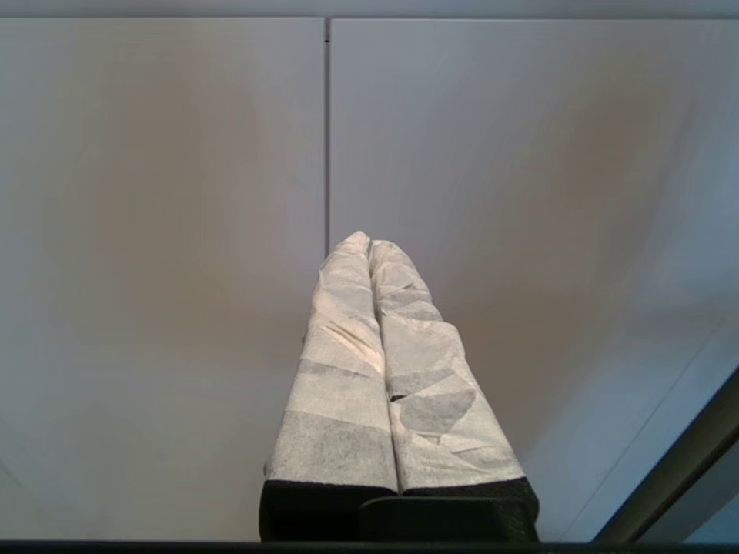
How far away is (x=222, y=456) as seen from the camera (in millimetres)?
647

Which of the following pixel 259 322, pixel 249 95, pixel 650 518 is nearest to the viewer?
pixel 249 95

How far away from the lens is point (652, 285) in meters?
0.52

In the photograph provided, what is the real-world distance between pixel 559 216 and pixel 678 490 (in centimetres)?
57.1

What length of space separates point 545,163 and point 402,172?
117 millimetres

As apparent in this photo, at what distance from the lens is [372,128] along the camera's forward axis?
394mm

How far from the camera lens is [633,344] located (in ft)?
1.88

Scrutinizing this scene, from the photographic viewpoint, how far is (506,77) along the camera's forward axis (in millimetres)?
380

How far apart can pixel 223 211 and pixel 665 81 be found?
0.36 metres

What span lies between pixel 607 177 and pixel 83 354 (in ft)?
1.76

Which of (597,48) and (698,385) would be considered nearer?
(597,48)

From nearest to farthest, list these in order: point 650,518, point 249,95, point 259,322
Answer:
point 249,95, point 259,322, point 650,518

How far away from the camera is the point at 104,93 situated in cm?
35.4

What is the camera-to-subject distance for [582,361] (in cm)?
58.5

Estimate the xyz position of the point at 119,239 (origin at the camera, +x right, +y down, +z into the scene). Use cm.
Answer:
(-22.3, -3.3, 42.9)

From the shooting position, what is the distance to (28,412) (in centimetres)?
56.1

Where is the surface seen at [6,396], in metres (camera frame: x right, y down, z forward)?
(-0.421, 0.139, 0.541)

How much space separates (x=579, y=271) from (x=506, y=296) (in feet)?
0.23

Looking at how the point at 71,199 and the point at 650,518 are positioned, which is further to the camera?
the point at 650,518

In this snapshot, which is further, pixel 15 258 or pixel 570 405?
pixel 570 405

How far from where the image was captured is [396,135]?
39.9 centimetres

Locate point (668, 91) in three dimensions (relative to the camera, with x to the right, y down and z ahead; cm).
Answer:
(22.4, -14.0, 40.0)

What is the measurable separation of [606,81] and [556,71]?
4.0 cm
